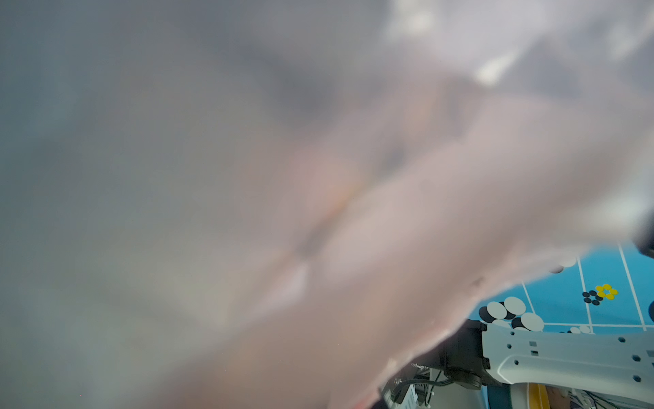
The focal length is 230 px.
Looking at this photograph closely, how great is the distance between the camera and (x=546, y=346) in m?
0.35

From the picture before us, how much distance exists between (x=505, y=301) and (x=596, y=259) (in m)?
0.23

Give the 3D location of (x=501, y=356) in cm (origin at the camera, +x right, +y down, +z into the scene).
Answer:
(25.7, 24.9, 36.7)

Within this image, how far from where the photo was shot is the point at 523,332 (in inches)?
14.77

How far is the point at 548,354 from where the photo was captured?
345 millimetres

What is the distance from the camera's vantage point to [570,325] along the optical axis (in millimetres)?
571

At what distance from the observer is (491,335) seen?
391 millimetres

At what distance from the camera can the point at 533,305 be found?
61.1 cm

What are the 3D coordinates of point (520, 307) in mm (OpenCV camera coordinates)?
(494, 302, 629)

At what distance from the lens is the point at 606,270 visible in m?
0.51

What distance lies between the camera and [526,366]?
1.142 ft

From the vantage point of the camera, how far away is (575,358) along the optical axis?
0.33 meters

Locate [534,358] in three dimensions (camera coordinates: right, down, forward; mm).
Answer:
(294, 240, 348)
